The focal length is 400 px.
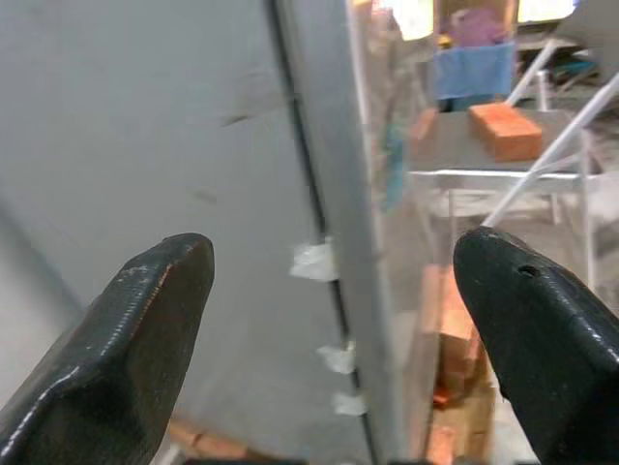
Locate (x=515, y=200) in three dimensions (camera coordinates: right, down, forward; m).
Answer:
(0.444, -0.068, 0.847)

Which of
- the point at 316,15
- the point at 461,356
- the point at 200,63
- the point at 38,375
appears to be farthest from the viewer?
the point at 461,356

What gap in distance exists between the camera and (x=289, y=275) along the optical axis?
347mm

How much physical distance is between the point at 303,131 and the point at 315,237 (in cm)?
8.9

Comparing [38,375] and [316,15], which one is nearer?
[38,375]

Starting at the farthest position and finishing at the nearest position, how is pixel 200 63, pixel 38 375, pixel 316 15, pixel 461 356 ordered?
pixel 461 356, pixel 200 63, pixel 316 15, pixel 38 375

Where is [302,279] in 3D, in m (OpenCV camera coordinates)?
(-0.008, 0.042, 0.345)

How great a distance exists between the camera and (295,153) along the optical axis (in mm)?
265

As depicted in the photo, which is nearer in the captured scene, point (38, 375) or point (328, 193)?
point (38, 375)

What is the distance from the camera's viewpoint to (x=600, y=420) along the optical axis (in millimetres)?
59

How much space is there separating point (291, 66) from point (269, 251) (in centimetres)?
15.8

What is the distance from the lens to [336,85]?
228mm

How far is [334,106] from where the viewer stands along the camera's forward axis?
0.235 metres

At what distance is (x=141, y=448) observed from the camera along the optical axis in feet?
0.214

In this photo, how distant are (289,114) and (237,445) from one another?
2.055ft

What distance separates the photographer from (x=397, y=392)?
42.0 cm

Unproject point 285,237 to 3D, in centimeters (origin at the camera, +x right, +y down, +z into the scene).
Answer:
(-2.1, 0.5, 31.9)

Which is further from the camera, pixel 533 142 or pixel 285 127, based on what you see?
pixel 533 142

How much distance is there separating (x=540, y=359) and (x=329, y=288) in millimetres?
275

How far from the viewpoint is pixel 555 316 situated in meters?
0.065

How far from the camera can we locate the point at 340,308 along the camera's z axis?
0.361m

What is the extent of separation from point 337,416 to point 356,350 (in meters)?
0.146

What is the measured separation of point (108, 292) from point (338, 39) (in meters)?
0.192
